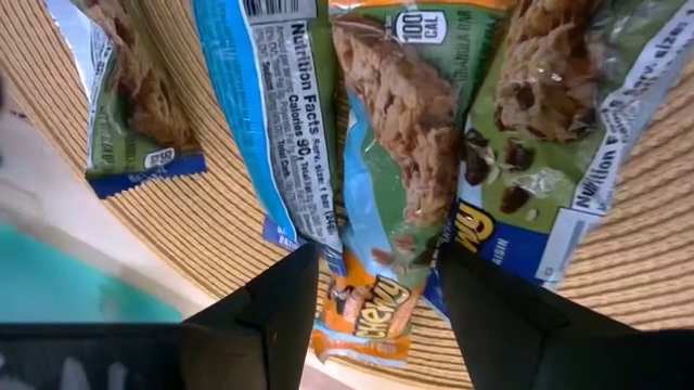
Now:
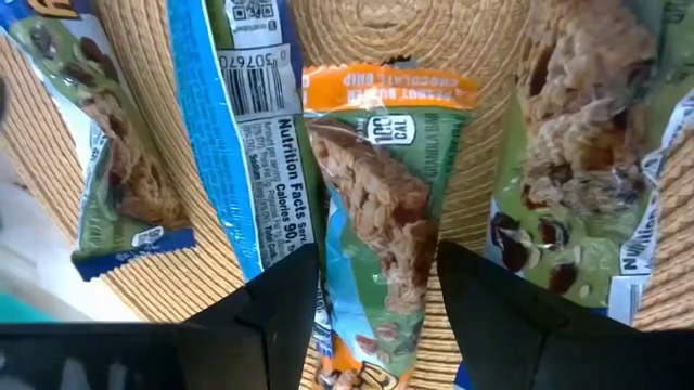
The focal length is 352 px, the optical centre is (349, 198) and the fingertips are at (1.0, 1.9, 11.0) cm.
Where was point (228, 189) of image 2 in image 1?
[239, 97]
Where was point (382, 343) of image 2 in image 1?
[397, 256]
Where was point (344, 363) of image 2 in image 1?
[357, 279]
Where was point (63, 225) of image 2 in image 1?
[67, 156]
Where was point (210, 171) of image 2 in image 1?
[222, 78]
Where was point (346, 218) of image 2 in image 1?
[368, 126]
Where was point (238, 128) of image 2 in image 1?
[250, 29]
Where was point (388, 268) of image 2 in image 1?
[409, 178]
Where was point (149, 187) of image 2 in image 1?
[159, 104]
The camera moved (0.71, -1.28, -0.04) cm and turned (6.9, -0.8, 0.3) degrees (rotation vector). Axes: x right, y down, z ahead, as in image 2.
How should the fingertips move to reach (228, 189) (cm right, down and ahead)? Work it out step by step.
Same point in image 1: (239, 97)
Lens distortion: small
With the camera's turn undone = (239, 97) rotated by (-6.9, 0.8, -0.3) degrees = (247, 142)
Disparity in y = 142 − 189 = -47 px
Pixels from centre = 142 − 198 = -56 px
Depth = (focal length × move down − pixels from centre × move ahead) ÷ disparity = (352 × (-1.28) − (-56) × (-0.04)) ÷ (-47) = (-450.56 − 2.24) ÷ (-47) = -452.8 ÷ (-47) = 9.6 cm
Right of the camera = (x − centre x) × depth ÷ focal length = (228 − 349) × 9.6 ÷ 352 = -3.3 cm
Down from the camera = (y − centre y) × depth ÷ focal length = (189 − 198) × 9.6 ÷ 352 = -0.2 cm
Offset = (right, down, depth) − fingertips = (-3.3, -0.2, 9.6) − (1.0, 1.9, 11.0) = (-4.3, -2.1, -1.4) cm
Between the fingers? no
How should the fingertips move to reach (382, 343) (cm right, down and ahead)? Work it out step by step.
Same point in image 1: (397, 256)
Lens distortion: small
With the camera's turn undone = (397, 256) rotated by (-6.9, 0.8, -0.3) degrees = (404, 301)
Disparity in y = 301 − 343 = -42 px
Pixels from centre = 301 − 198 = 103 px
Depth = (focal length × move down − pixels from centre × move ahead) ÷ disparity = (352 × (-1.28) − 103 × (-0.04)) ÷ (-42) = (-450.56 − (-4.12)) ÷ (-42) = -446.44 ÷ (-42) = 10.6 cm
Right of the camera = (x − centre x) × depth ÷ focal length = (382 − 349) × 10.6 ÷ 352 = 1.0 cm
Down from the camera = (y − centre y) × depth ÷ focal length = (343 − 198) × 10.6 ÷ 352 = 4.4 cm
Offset = (right, down, depth) − fingertips = (1.0, 4.4, 10.6) − (1.0, 1.9, 11.0) = (0.0, 2.5, -0.4) cm
Between the fingers? no
